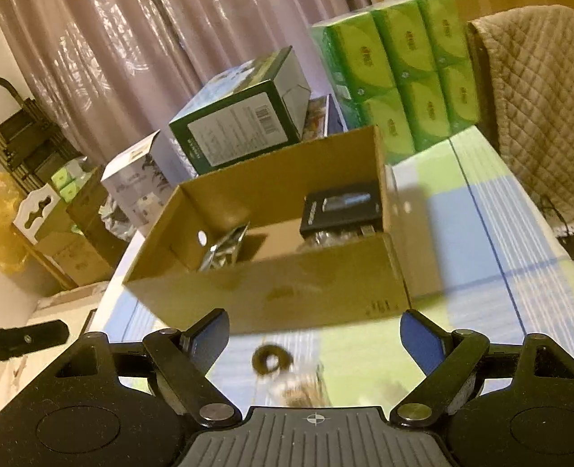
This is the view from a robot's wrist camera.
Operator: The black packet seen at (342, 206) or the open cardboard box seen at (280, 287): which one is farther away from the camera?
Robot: black packet
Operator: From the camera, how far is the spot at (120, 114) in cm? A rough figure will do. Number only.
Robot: 159
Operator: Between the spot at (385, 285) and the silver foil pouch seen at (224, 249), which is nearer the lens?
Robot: spot at (385, 285)
